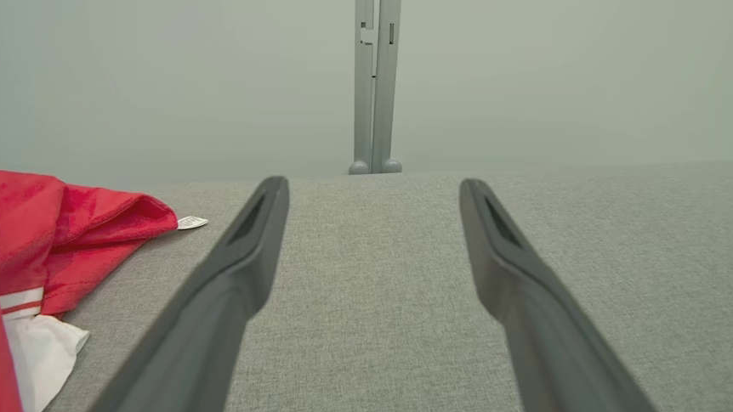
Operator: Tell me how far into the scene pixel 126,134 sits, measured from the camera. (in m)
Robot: 0.719
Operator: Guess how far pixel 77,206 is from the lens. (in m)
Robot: 0.333
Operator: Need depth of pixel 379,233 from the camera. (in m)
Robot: 0.376
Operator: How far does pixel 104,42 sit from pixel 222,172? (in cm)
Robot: 29.1
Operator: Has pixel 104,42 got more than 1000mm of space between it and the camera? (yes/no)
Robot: no
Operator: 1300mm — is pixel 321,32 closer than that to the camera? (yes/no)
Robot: yes
